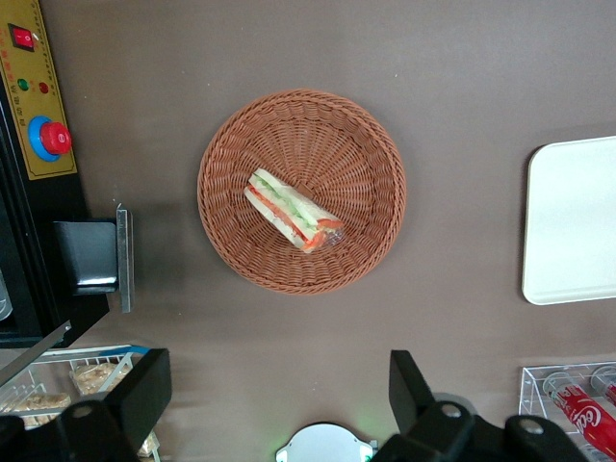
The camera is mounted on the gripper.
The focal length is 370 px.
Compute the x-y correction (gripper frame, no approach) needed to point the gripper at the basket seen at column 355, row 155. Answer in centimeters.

right 8.0cm and up 10.5cm

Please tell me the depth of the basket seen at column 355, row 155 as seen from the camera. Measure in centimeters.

roughly 54.6cm

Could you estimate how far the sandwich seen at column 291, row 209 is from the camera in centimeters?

roughly 48.8cm

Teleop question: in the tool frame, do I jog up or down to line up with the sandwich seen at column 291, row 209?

up

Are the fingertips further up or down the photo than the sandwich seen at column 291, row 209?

down

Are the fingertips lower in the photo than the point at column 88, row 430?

no

